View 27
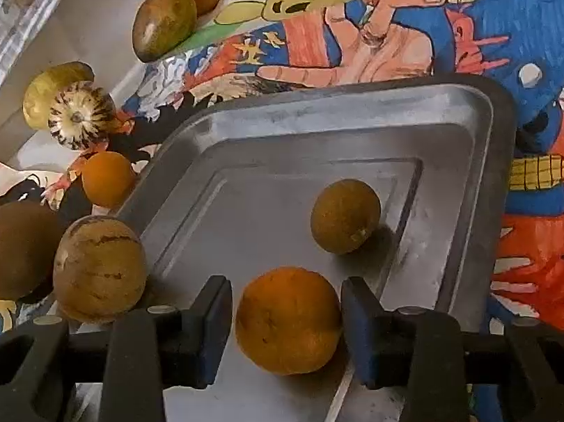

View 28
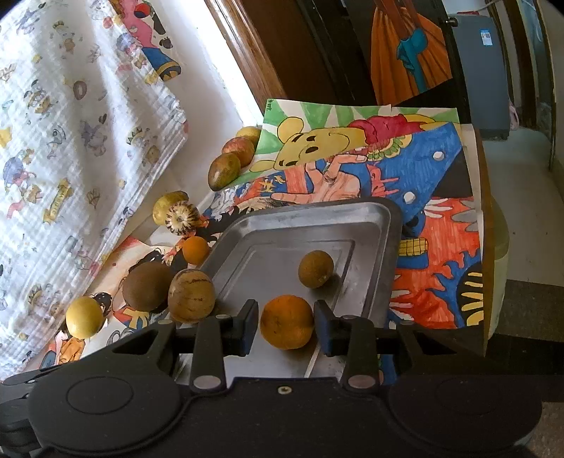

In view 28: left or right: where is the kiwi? left
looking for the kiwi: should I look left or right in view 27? left
